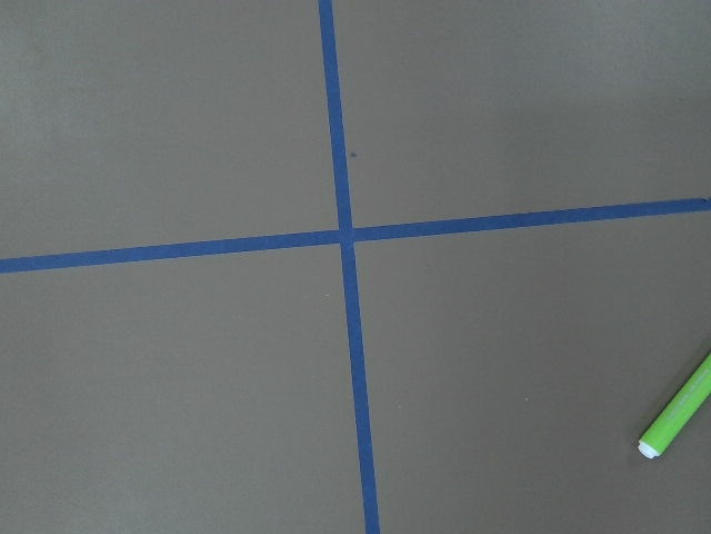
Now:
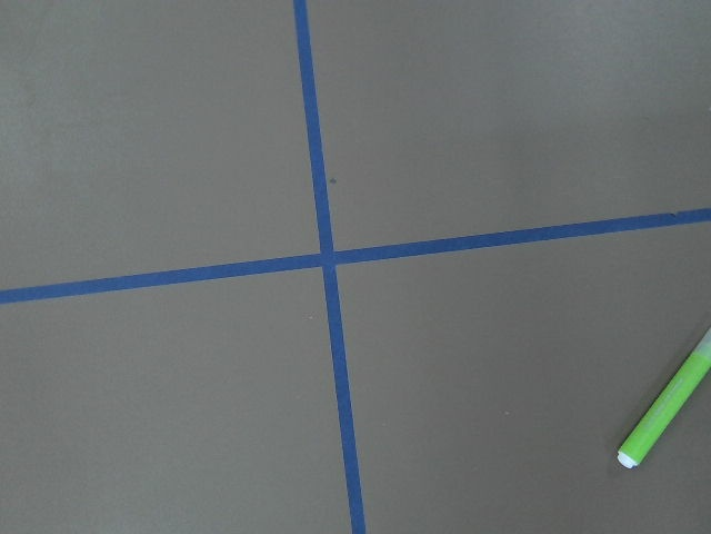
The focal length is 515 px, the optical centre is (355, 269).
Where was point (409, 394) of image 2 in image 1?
[426, 377]
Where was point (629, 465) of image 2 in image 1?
[650, 455]
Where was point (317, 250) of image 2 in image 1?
[335, 226]
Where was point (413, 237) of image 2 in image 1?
[435, 216]
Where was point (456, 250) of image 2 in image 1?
[479, 231]
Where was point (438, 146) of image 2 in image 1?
[463, 121]
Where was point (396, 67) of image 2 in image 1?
[422, 37]
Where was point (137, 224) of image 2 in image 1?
[149, 194]
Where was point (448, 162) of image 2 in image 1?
[473, 139]
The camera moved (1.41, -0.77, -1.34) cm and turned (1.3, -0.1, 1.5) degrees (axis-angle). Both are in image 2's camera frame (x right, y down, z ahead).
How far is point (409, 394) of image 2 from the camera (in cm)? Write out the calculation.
In image 1: (426, 377)
Lens distortion: small
Without the rotation = (426, 377) rotated by (-1.3, 0.1, -1.5) degrees = (430, 387)
Shift in x = 430 - 409 = 21 px
Pixels from centre = 430 - 355 = 75 px
Depth = (focal length · move right - pixels from centre · move ahead) / shift = (515 · 1.41 - 75 · (-1.34)) / 21 = (726.15 - (-100.5)) / 21 = 826.65 / 21 = 39.4 cm
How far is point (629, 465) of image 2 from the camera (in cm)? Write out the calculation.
In image 1: (650, 455)
Lens distortion: small
Without the rotation = (650, 455) rotated by (-1.3, 0.1, -1.5) degrees = (659, 461)
Shift in x = 659 - 629 = 30 px
Pixels from centre = 659 - 355 = 304 px
Depth = (focal length · move right - pixels from centre · move ahead) / shift = (515 · 1.41 - 304 · (-1.34)) / 30 = (726.15 - (-407.36)) / 30 = 1133.51 / 30 = 37.8 cm
